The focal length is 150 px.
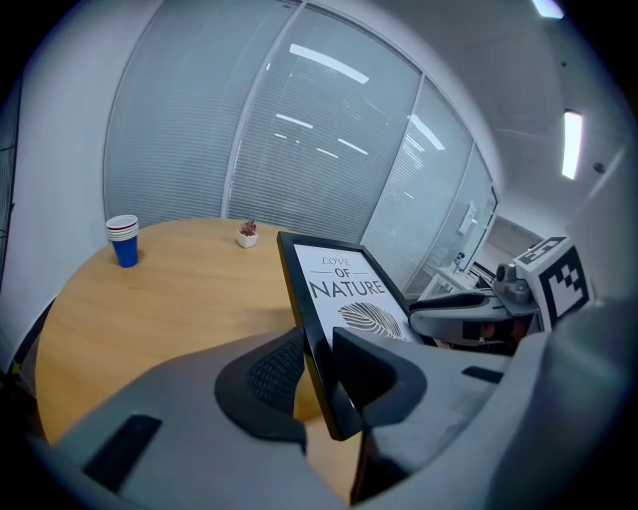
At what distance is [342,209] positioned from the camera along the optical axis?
3.685ft

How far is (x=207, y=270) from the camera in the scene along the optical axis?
0.32 m

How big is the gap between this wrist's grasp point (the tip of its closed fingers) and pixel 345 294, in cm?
4.3

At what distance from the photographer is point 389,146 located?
955mm

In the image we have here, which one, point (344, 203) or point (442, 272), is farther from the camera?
point (442, 272)

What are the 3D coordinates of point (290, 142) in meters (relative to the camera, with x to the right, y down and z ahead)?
(-0.174, -0.708, 0.799)

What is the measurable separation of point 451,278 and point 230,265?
1678 mm

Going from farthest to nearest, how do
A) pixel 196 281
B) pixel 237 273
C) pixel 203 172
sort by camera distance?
pixel 203 172, pixel 237 273, pixel 196 281

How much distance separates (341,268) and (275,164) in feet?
3.10

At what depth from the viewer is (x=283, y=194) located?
95.4cm

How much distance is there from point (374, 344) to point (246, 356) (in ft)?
0.21

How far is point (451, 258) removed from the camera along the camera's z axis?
2.02m

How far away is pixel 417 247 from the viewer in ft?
5.24

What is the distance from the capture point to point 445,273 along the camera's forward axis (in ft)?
3.91

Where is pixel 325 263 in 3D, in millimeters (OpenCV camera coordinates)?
(8, 8, 162)

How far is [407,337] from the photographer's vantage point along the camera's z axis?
13.8 centimetres

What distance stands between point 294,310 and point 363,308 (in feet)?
0.23

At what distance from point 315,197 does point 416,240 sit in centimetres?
126.4

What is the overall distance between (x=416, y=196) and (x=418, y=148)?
0.44 meters

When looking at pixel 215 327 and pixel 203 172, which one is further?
pixel 203 172

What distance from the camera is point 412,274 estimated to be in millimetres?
1822

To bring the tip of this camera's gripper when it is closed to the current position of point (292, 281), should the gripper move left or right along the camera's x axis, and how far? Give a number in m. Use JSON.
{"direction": "left", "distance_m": 0.031}

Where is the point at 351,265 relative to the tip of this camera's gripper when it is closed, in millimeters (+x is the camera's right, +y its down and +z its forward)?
(32, -42, 71)

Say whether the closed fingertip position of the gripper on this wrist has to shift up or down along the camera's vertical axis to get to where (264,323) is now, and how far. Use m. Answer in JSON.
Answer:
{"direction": "down", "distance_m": 0.072}

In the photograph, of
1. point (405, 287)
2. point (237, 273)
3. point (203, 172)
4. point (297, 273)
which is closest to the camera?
point (297, 273)

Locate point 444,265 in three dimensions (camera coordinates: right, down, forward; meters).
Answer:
(2.045, 0.154, 2.028)
